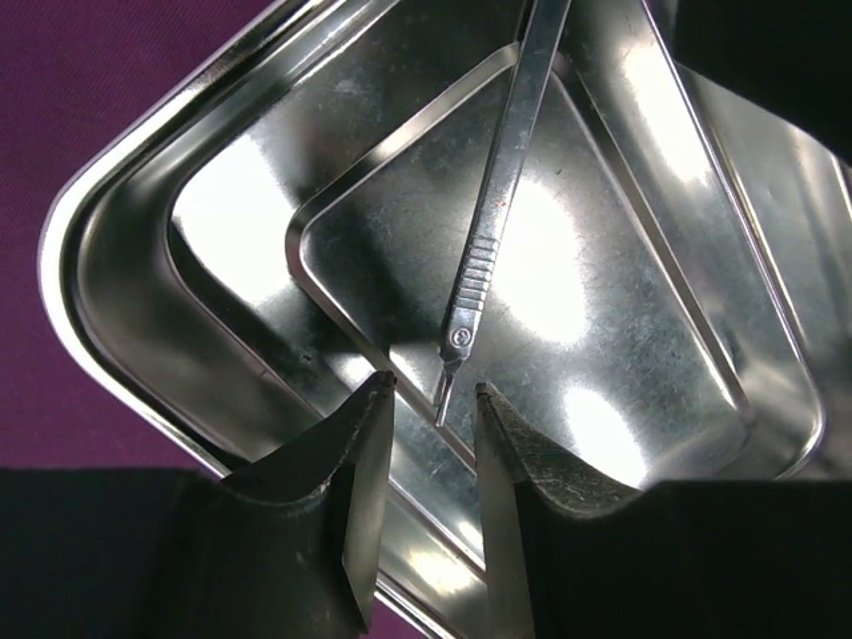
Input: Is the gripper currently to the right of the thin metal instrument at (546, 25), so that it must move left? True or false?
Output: False
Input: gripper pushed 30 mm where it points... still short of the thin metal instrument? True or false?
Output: True
